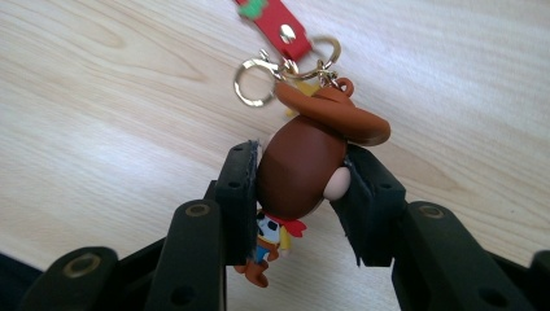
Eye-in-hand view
**Tell me how far into the scene the point at (365,223) sits, measured from the camera. No need to be exact.**
0.08m

**Distance between the point at (410,25) and the little cowboy keychain at (305,169) please
No need to be exact.**
0.11m

**i need the depth for the little cowboy keychain at (305,169)
No need to be exact.**
0.09m

**Camera distance of the point at (31,270)? No need to be exact.**
0.16m

**distance from the point at (252,244) to the point at (365,223)? No need to be exact.**
0.03m

**Along the viewing direction, how far away is the point at (263,96)? No need to be exact.**
0.15m

**Work out how far the point at (506,201) is from the camera's viewpoint. No need to be exact.**
0.14m

**Does the point at (91,200) fall at a range of less than 0.1m from the camera?**
nope

